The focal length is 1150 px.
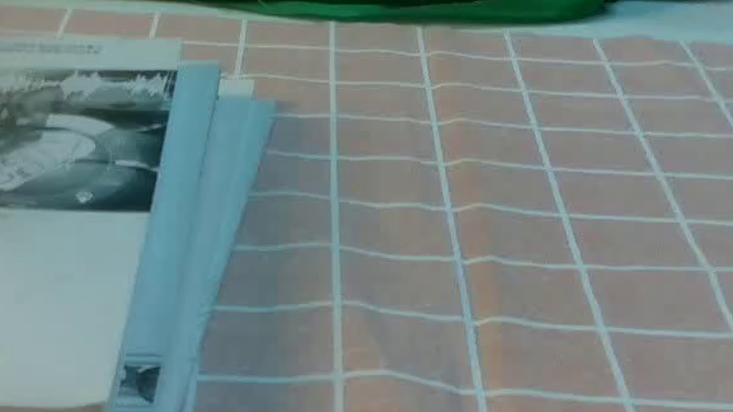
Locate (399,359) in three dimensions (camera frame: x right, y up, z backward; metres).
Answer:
(0.009, -0.043, -0.323)

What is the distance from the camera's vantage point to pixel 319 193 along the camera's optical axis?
40.0 centimetres

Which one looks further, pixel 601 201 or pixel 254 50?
pixel 254 50

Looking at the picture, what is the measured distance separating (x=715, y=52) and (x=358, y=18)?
156 millimetres

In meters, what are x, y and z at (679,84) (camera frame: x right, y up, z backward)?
(0.128, 0.049, -0.487)

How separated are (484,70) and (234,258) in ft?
0.578

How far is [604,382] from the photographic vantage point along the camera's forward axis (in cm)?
32.0

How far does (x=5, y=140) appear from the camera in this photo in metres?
0.363

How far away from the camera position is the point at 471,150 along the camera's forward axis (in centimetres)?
43.3

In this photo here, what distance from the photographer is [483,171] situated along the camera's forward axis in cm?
42.0

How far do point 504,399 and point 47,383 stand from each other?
12.2 cm

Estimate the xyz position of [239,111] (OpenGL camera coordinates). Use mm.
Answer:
(-47, 35, -432)

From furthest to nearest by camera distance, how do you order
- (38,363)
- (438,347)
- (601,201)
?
1. (601,201)
2. (438,347)
3. (38,363)

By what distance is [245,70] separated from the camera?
48.5cm

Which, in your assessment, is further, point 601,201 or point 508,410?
point 601,201

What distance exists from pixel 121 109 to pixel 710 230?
0.201m

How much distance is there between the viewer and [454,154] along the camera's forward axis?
1.406 feet

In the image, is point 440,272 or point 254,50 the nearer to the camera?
point 440,272

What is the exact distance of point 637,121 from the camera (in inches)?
18.00

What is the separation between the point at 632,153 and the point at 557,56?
83 mm

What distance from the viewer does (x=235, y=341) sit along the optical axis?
0.325 meters

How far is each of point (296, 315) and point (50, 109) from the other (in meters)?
0.115

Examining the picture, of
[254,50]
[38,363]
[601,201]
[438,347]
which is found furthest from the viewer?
[254,50]
